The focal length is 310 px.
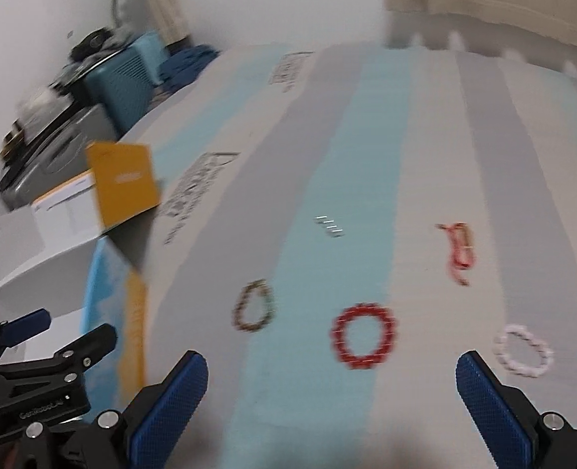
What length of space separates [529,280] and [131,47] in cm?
136.9

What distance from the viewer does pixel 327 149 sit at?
586 millimetres

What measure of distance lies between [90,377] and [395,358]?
12.62 inches

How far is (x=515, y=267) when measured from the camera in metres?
0.328

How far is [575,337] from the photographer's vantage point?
0.784 ft

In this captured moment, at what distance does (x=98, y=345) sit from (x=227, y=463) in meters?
0.204

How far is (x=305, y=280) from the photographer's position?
1.263ft

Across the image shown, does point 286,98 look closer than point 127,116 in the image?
Yes

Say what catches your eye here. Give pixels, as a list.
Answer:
- brown-green bracelet [254,307]

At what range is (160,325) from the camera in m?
0.381

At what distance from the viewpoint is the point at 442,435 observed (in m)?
0.227

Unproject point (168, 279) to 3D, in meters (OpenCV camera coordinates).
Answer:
(-0.180, 0.061, 0.432)

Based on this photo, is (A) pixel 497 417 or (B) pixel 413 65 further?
(B) pixel 413 65

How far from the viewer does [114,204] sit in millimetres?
388

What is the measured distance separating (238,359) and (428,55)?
1028mm

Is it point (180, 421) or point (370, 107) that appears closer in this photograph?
point (180, 421)

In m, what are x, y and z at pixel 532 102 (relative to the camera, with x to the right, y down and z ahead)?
(0.652, -0.403, 0.606)

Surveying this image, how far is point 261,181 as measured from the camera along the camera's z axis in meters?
0.550
